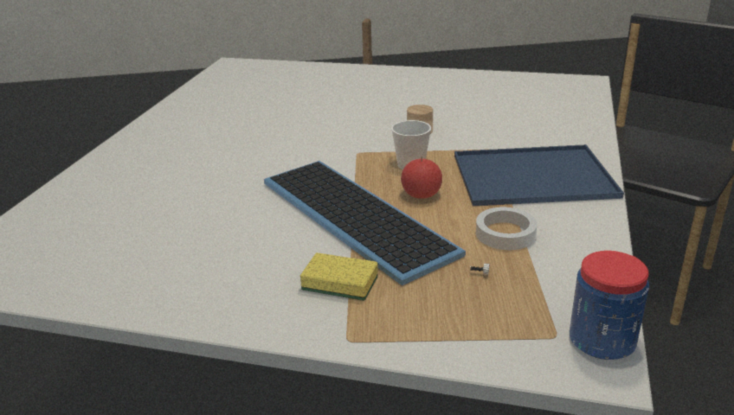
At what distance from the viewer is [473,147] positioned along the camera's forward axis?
4.909 ft

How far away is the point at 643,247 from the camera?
2623 mm

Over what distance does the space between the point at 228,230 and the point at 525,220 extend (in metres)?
0.515

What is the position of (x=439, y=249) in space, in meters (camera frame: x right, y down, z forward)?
(0.116, 0.067, 1.119)

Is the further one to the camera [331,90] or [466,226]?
[331,90]

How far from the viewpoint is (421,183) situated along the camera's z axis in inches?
49.61

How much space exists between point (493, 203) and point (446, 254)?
0.208 meters

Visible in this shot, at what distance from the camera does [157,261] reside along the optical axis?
3.769 feet

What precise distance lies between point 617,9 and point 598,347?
451.9cm

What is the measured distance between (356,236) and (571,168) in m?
0.494

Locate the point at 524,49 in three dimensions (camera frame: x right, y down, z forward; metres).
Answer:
(1.080, -1.086, 4.811)

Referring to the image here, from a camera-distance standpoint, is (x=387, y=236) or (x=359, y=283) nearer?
(x=359, y=283)

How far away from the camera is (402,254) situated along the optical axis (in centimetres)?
111.0

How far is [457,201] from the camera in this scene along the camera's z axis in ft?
4.235

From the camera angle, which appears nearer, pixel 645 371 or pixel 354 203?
pixel 645 371

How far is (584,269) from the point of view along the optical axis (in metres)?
0.883

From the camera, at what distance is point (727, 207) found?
285.9cm
